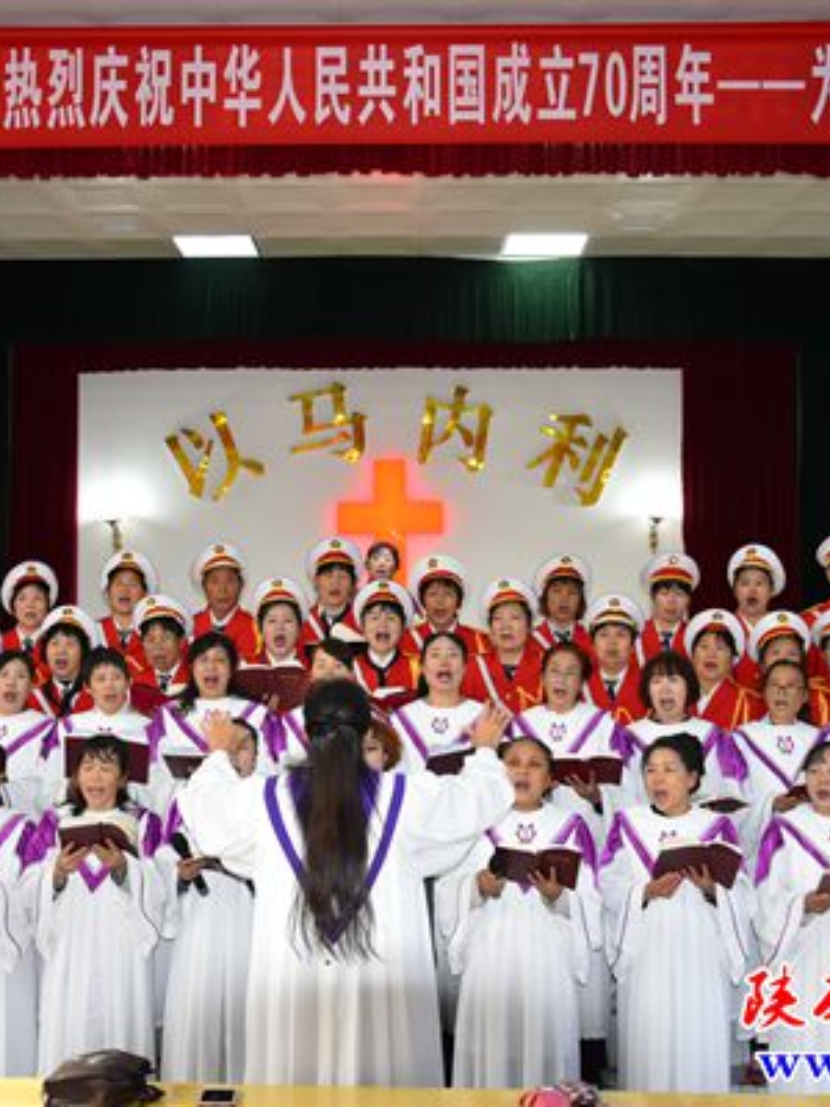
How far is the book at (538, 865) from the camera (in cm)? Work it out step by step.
Opposite edges: (488, 861), (579, 870)
Real size: about 28.0 cm
Apparent size = sqrt((579 - 488)^2 + (870 - 861)^2) = 91 px
Focal length: about 1520 px
Distance from the camera = focal length * real size / apparent size = 1520 * 28.0 / 91 = 467.7 cm
